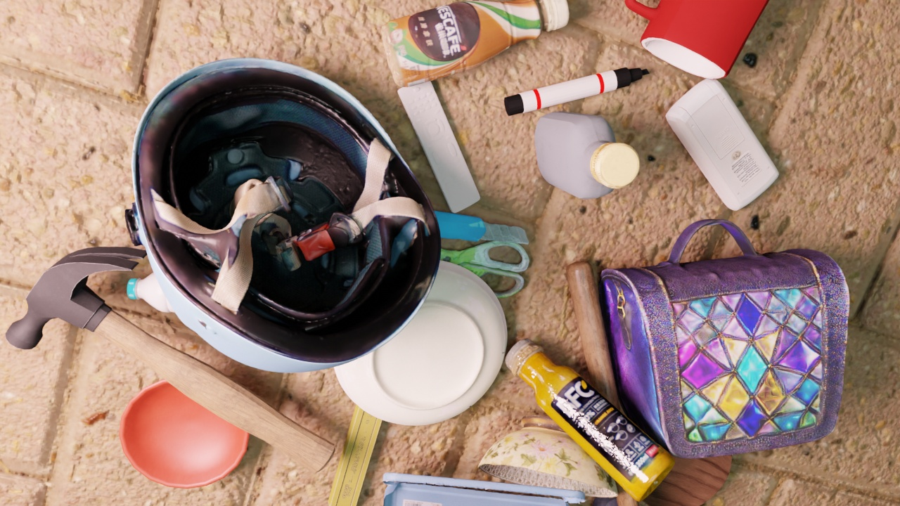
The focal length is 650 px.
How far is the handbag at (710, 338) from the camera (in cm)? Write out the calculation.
Edge pixels: (607, 335), (847, 335)
Physical size across the line of sight ~ 24.2 cm
Apparent size = 847 - 607 = 240 px
Distance = focal length * physical size / apparent size = 650 * 24.2 / 240 = 65.5 cm
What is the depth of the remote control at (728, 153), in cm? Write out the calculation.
Edge pixels: (686, 91), (759, 196)
Physical size across the line of sight ~ 13.0 cm
Apparent size = sqrt((759 - 686)**2 + (196 - 91)**2) = 128 px
Distance = focal length * physical size / apparent size = 650 * 13.0 / 128 = 66.0 cm
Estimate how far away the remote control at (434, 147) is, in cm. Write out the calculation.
Edge pixels: (413, 85), (467, 207)
Physical size across the line of sight ~ 12.9 cm
Apparent size = sqrt((467 - 413)**2 + (207 - 85)**2) = 133 px
Distance = focal length * physical size / apparent size = 650 * 12.9 / 133 = 63.0 cm
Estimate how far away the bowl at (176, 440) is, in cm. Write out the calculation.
Edge pixels: (127, 404), (232, 471)
Physical size across the line of sight ~ 12.5 cm
Apparent size = sqrt((232 - 127)**2 + (471 - 404)**2) = 125 px
Distance = focal length * physical size / apparent size = 650 * 12.5 / 125 = 65.0 cm
